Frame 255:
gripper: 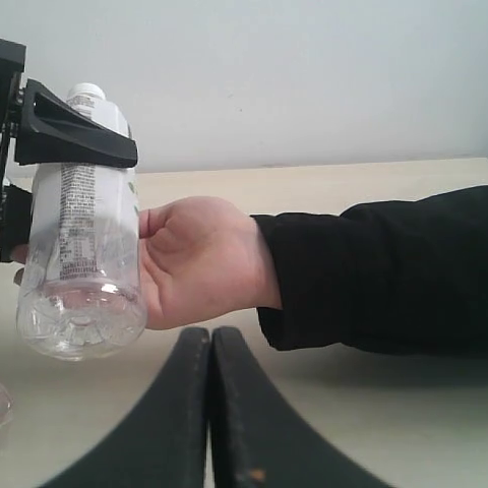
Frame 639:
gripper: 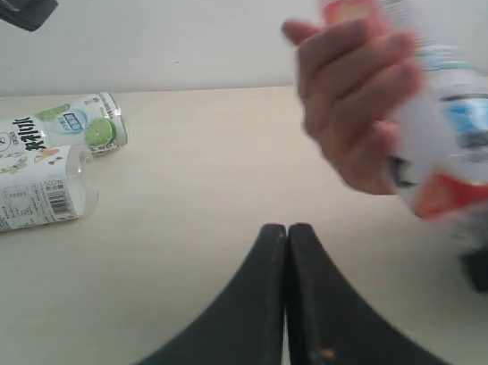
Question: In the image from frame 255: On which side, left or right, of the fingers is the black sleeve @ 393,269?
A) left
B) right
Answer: B)

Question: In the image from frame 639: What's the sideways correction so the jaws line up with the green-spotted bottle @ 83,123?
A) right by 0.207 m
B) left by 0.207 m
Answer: B)

